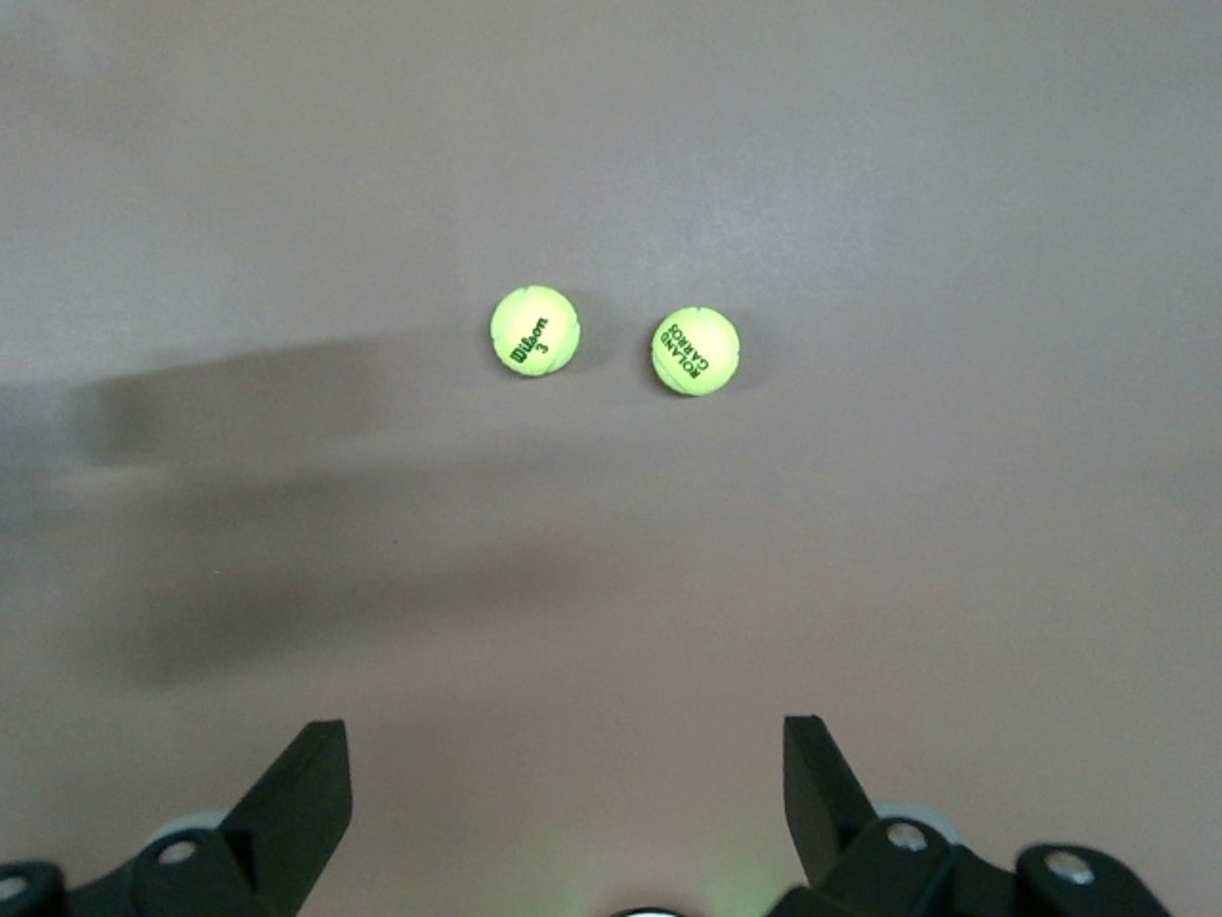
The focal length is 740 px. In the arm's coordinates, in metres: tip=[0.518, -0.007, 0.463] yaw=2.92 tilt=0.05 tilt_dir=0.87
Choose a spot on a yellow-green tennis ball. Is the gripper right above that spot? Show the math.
Yellow-green tennis ball: at (694, 339)
Going straight down, the gripper lands at: (609, 445)
Offset right in the picture ≈ 0.065 m
Offset up in the picture ≈ 0.088 m
Picture right, in the arm's axes = (cos(yaw), sin(yaw)) = (cos(2.92), sin(2.92)) = (-0.976, 0.220)
Picture up, in the arm's axes = (-sin(yaw), cos(yaw)) = (-0.220, -0.976)
Move = offset right · picture right + offset up · picture up = 0.065 · (-0.976, 0.220) + 0.088 · (-0.220, -0.976) = (-0.083, -0.072) m
Target = tip + move = (0.518, -0.007) + (-0.083, -0.072) = (0.435, -0.079) m
Length of the move = √((-0.083)² + (-0.072)²) = 0.110 m
Lined up (within 0.02 m)? 0.110 ≥ 0.02, so no
